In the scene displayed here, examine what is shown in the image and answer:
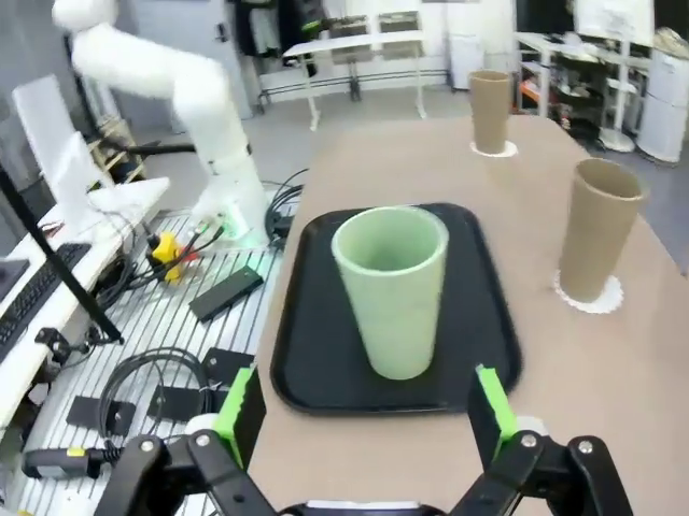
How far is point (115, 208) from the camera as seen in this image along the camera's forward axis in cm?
100.2

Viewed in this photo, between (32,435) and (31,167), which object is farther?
(31,167)

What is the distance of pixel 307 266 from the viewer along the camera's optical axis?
541 millimetres

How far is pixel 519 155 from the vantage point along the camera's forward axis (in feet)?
2.32

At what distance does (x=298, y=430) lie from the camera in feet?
1.17

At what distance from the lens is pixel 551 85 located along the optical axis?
2.44 m

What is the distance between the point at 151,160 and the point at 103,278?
10.730 feet

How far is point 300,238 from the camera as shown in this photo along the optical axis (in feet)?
1.88

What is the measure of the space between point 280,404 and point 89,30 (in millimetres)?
739

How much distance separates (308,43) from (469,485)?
3561 mm

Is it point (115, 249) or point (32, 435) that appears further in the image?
point (115, 249)

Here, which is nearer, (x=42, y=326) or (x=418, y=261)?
(x=418, y=261)

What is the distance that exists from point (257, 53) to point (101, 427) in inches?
148.15

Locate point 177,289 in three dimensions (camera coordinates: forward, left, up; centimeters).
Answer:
(77.4, 36.0, -5.0)

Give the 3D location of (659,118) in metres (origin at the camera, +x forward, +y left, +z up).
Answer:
(1.991, -2.266, 1.069)

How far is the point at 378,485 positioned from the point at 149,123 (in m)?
4.58

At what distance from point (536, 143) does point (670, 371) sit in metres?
0.58

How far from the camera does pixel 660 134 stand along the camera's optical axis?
80.67 inches

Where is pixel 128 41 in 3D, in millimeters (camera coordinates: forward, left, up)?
(567, 414, 429)

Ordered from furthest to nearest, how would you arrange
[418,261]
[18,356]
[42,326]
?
[42,326]
[18,356]
[418,261]

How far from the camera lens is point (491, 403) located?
0.363 feet

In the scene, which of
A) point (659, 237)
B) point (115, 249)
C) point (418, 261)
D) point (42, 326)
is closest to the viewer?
point (418, 261)

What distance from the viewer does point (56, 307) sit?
2.253 feet
